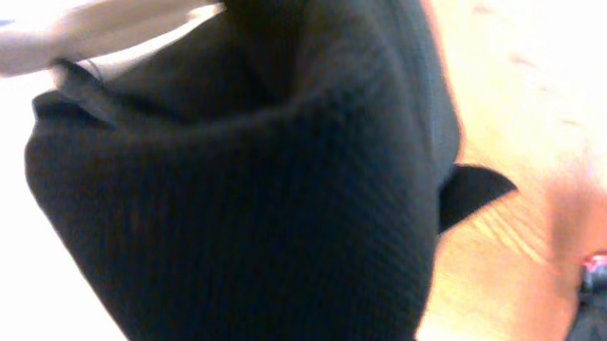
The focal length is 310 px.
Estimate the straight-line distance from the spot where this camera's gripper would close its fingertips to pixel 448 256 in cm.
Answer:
42.1

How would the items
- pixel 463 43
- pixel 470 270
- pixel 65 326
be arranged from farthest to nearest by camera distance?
1. pixel 470 270
2. pixel 463 43
3. pixel 65 326

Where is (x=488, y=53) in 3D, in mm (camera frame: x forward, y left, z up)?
(425, -255, 164)

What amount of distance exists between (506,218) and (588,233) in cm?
37.4

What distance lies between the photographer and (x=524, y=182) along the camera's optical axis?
0.527m

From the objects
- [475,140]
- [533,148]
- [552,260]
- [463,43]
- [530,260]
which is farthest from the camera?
[552,260]

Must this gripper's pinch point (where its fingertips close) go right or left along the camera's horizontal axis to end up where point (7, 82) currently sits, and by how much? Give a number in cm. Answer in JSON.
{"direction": "left", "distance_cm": 18.4}

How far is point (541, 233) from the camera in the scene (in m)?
0.586

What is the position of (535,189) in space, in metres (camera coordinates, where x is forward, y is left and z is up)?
(0.550, -0.414, -0.034)

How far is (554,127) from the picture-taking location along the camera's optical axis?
0.548 meters

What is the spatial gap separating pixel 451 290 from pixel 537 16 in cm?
44.1

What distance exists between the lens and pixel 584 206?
26.38 inches

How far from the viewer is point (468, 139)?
0.432m

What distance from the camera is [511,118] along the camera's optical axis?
478 mm

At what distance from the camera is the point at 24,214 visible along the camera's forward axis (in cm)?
20.2

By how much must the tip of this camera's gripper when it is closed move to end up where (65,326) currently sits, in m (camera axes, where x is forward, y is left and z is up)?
(0.125, 0.172, -0.079)

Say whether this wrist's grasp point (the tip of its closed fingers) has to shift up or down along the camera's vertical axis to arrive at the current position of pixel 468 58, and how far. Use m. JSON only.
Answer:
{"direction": "up", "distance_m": 0.183}

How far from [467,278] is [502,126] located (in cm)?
24.2

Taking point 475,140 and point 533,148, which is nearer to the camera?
point 475,140

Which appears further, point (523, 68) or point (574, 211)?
point (574, 211)

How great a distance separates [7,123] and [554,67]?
0.705 meters

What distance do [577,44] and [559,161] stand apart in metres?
0.209

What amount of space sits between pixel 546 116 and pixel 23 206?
0.699 meters

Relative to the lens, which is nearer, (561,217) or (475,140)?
(475,140)

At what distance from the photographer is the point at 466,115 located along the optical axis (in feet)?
1.379

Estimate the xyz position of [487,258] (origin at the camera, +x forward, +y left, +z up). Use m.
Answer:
(0.503, -0.298, -0.144)

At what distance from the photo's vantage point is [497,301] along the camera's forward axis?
0.543 meters
